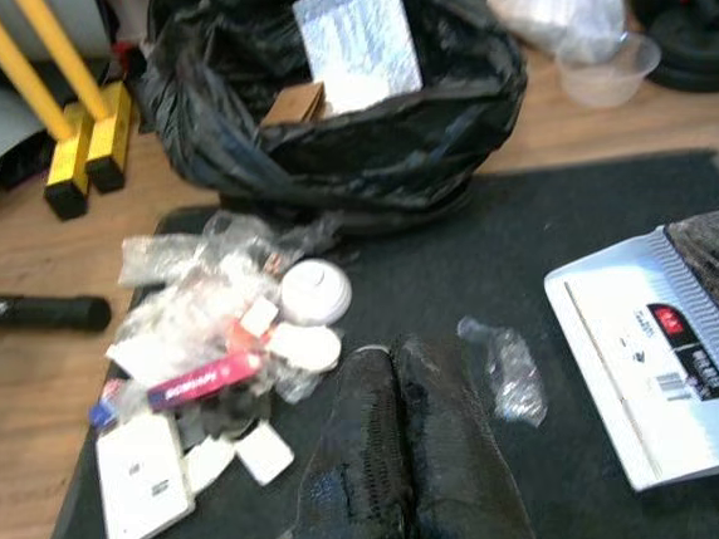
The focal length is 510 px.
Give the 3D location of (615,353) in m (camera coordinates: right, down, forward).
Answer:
(0.292, 0.096, 0.574)

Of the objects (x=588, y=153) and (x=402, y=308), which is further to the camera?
(x=588, y=153)

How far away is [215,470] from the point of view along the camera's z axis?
58.8 centimetres

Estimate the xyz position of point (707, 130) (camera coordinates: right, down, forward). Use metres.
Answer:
(0.587, -0.236, 0.854)

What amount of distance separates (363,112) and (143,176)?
0.55 meters

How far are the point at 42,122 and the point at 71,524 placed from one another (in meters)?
0.80

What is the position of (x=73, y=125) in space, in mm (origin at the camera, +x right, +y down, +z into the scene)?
(-582, -295, 1051)

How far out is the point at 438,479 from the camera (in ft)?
0.20

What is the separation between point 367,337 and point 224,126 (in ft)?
1.08

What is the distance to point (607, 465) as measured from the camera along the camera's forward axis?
21.11 inches

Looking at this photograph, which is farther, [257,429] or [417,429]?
[257,429]

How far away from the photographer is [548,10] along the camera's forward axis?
3.320 ft

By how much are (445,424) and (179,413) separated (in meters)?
0.63

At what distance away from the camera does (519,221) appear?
2.534ft

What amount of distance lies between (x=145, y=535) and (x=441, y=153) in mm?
589

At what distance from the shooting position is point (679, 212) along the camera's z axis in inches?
29.16

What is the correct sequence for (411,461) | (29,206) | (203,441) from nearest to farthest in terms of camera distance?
(411,461)
(203,441)
(29,206)

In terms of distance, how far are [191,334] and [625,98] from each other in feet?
2.78

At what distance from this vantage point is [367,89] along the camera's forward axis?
77.8cm

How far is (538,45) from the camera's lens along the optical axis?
1.06m

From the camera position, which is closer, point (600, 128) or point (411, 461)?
point (411, 461)

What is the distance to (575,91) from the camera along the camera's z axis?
94.2cm

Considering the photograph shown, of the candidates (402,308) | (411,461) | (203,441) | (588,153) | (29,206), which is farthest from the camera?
(29,206)
